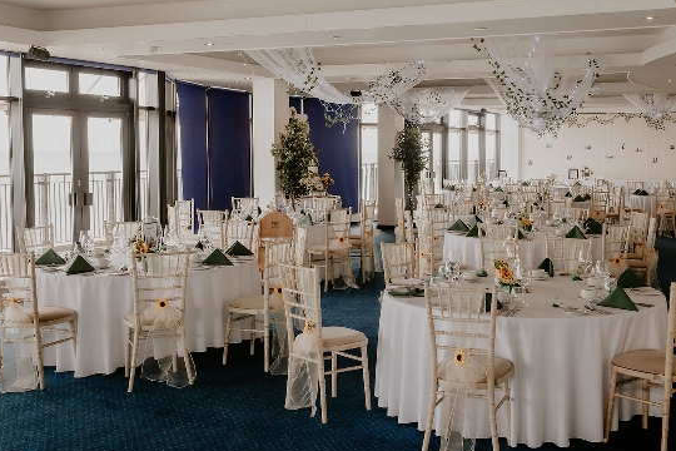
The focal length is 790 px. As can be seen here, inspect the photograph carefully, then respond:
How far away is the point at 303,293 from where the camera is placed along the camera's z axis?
5.40 meters

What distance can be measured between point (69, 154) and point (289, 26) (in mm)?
5410

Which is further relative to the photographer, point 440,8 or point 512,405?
point 440,8

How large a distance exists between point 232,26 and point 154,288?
12.4ft

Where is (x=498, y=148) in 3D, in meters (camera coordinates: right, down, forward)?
(5.68, -2.72, 27.94)

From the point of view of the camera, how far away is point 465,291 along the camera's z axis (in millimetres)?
4551

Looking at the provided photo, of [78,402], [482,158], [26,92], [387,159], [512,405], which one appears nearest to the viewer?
[512,405]

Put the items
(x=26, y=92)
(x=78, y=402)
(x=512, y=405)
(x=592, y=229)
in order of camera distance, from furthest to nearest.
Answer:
1. (x=26, y=92)
2. (x=592, y=229)
3. (x=78, y=402)
4. (x=512, y=405)

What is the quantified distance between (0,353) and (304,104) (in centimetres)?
1254

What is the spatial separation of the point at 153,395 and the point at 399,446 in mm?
2106

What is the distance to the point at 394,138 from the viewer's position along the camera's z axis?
18.4m

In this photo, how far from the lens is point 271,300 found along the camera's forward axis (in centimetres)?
678

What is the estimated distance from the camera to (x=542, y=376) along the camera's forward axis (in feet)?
15.7

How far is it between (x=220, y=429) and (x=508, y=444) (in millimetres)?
1880

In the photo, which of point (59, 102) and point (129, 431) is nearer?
point (129, 431)

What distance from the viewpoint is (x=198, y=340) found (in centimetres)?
701

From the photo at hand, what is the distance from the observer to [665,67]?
11.6 m

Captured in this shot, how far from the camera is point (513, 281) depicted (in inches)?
209

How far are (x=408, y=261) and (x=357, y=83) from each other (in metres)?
10.2

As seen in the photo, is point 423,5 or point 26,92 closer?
point 423,5

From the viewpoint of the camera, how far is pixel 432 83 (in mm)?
16952

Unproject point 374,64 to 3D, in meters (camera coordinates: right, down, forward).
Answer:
(0.65, -2.82, 13.97)

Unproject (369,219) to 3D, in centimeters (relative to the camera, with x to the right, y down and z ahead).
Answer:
(49, -9, 1204)
